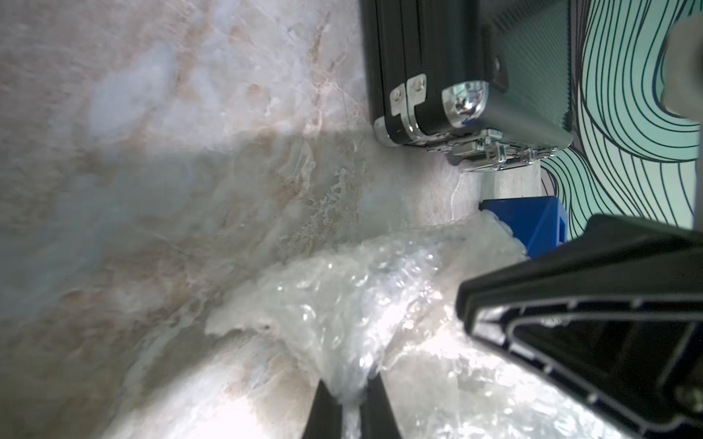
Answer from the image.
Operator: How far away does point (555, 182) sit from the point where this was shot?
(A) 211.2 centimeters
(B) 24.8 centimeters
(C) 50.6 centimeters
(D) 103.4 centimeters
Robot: C
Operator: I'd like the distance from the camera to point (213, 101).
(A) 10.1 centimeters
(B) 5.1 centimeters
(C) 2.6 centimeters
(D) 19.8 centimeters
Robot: A
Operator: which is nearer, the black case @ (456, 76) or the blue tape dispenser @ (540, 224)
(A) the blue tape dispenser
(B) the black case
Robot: B
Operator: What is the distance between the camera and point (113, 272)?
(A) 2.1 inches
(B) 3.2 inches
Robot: B
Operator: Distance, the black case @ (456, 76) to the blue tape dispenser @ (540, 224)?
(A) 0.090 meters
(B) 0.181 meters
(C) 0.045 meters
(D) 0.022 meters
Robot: B
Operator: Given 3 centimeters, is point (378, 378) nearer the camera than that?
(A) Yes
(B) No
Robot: B
